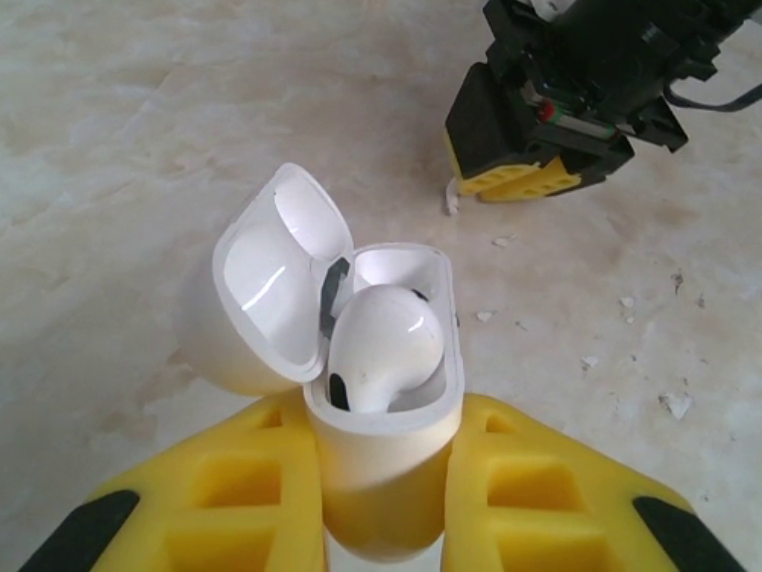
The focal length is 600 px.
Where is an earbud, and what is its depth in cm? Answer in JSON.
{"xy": [387, 336], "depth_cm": 7.5}
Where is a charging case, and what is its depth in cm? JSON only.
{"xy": [263, 302], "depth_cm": 7.8}
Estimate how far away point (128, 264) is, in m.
0.284
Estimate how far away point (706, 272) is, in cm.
34.0
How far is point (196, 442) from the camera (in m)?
0.072
